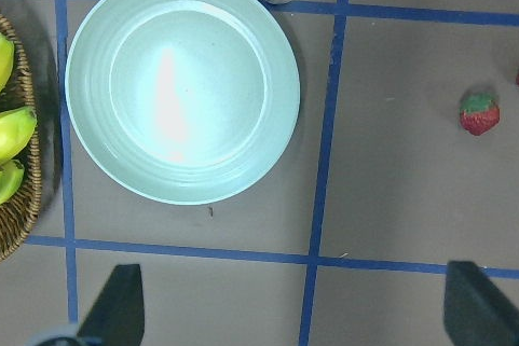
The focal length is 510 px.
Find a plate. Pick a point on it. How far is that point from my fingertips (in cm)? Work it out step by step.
Where the fingertips would meet: at (293, 272), depth ≈ 15.9 cm
Plate: at (182, 87), depth ≈ 44.1 cm
Forward = object depth - fingertip depth = 44.1 - 15.9 = 28.2 cm
Right of the fingertips ≈ -7.6 cm
Down from the fingertips ≈ -9.3 cm
Distance = √(forward² + right² + down²) = √(28.2² + (-7.6)² + (-9.3)²) = 30.7 cm
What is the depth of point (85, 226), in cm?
49.2
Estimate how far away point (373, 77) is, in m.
0.439
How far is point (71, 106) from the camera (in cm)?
42.9
